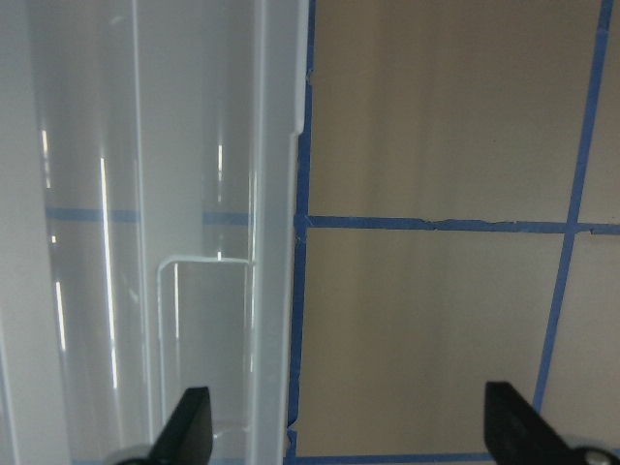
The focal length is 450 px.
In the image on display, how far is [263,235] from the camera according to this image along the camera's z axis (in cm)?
17.5

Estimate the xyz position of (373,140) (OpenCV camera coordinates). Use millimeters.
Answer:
(50, -74, 365)

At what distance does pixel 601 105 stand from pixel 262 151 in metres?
0.338

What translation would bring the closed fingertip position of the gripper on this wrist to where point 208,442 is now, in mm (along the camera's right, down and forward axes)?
(-44, 8, -19)

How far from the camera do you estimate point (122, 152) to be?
35.2 cm

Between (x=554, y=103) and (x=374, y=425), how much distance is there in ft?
1.083

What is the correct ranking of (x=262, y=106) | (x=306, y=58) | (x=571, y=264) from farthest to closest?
(x=571, y=264) → (x=306, y=58) → (x=262, y=106)

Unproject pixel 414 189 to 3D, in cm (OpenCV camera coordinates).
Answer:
(8.6, -3.6, 37.8)

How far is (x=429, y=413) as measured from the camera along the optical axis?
435 millimetres

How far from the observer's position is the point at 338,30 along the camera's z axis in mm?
342

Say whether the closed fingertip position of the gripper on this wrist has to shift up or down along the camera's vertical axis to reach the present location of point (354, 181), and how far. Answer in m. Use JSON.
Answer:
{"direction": "up", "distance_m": 0.100}

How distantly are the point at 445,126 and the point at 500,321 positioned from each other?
0.187m

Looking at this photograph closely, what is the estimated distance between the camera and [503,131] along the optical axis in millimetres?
371

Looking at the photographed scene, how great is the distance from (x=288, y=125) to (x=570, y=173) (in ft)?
1.042

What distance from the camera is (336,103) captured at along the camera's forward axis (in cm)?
35.5

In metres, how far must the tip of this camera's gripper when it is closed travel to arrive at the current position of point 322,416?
0.291

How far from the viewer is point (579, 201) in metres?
0.392

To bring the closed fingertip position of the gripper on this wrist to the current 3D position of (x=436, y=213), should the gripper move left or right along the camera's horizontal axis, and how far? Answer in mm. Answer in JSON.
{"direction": "right", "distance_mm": 94}

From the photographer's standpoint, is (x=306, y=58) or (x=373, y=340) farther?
(x=373, y=340)

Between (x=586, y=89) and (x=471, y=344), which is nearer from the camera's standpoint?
(x=586, y=89)

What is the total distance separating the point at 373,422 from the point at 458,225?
0.676 feet

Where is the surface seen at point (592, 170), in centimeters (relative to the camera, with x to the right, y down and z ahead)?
(24.1, -5.3, 38.6)

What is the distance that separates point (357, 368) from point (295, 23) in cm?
32.7

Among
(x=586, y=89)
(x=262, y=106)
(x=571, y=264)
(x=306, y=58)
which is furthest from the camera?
(x=571, y=264)

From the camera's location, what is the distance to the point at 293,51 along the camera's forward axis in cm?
16.4

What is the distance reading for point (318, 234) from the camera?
382mm
